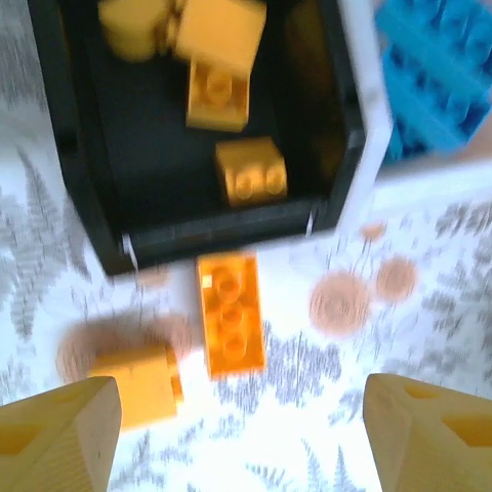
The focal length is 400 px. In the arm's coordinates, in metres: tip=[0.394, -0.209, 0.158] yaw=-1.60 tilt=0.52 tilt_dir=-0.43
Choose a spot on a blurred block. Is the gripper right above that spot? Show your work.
Blurred block: at (136, 383)
Going straight down, the gripper lands at: (190, 314)
Error right in the picture ≈ -0.030 m
Error up in the picture ≈ -0.029 m
Picture right, in the arm's axes = (cos(yaw), sin(yaw)) = (cos(-1.60), sin(-1.60)) = (-0.029, -1.000)
Picture up, in the arm's axes = (-sin(yaw), cos(yaw)) = (1.000, -0.029)
Move = error right · picture right + error up · picture up = -0.030 · (-0.029, -1.000) + (-0.029) · (1.000, -0.029) = (-0.028, 0.031) m
New position = tip + move = (0.394, -0.209) + (-0.028, 0.031) = (0.366, -0.178) m
Distance to move = √((-0.028)² + 0.031²) = 0.042 m
Lined up (within 0.02 m)? 0.042 ≥ 0.02, so no
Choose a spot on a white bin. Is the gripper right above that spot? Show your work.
White bin: at (372, 154)
Going straight down, the gripper lands at: (190, 314)
Error right in the picture ≈ 0.074 m
Error up in the picture ≈ 0.075 m
Picture right, in the arm's axes = (cos(yaw), sin(yaw)) = (cos(-1.60), sin(-1.60)) = (-0.029, -1.000)
Picture up, in the arm's axes = (-sin(yaw), cos(yaw)) = (1.000, -0.029)
Move = error right · picture right + error up · picture up = 0.074 · (-0.029, -1.000) + 0.075 · (1.000, -0.029) = (0.073, -0.076) m
New position = tip + move = (0.394, -0.209) + (0.073, -0.076) = (0.467, -0.285) m
Distance to move = √(0.073² + (-0.076)²) = 0.105 m
Lined up (within 0.02 m)? 0.105 ≥ 0.02, so no
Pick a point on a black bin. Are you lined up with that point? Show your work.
Black bin: at (79, 154)
Going straight down, the gripper lands at: (190, 314)
Error right in the picture ≈ -0.047 m
Error up in the picture ≈ 0.071 m
Picture right, in the arm's axes = (cos(yaw), sin(yaw)) = (cos(-1.60), sin(-1.60)) = (-0.029, -1.000)
Picture up, in the arm's axes = (-sin(yaw), cos(yaw)) = (1.000, -0.029)
Move = error right · picture right + error up · picture up = -0.047 · (-0.029, -1.000) + 0.071 · (1.000, -0.029) = (0.072, 0.045) m
New position = tip + move = (0.394, -0.209) + (0.072, 0.045) = (0.466, -0.164) m
Distance to move = √(0.072² + 0.045²) = 0.085 m
Lined up (within 0.02 m)? 0.085 ≥ 0.02, so no
